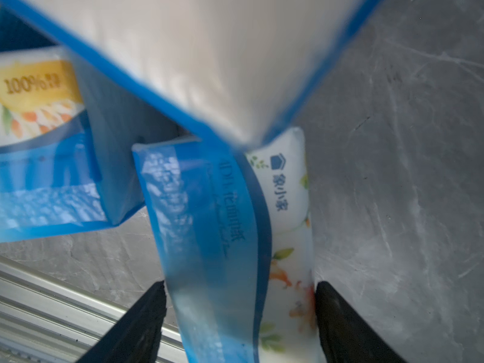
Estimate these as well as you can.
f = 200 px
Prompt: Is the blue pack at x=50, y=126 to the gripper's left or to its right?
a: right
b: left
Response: b

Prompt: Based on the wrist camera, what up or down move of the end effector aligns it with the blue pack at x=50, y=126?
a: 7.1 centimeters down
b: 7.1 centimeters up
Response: b

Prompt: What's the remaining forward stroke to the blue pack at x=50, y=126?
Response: 0.9 centimeters

